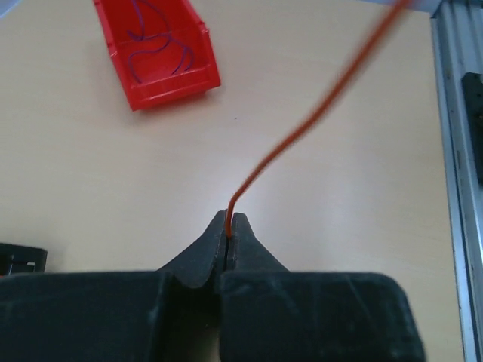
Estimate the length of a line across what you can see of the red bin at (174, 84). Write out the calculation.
True size ≈ 12.1 cm
Edges: (110, 58), (208, 29)
Apparent size = √((208 − 110)² + (58 − 29)²) = 102 px
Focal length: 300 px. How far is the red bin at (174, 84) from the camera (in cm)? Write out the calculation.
Distance = focal length × true size / apparent size = 300 × 12.1 / 102 = 35.6 cm
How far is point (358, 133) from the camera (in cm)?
38.9
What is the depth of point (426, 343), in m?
0.271
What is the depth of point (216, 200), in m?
0.334
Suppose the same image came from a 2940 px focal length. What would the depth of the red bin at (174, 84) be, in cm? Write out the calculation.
Distance = focal length × true size / apparent size = 2940 × 12.1 / 102 = 348.8 cm
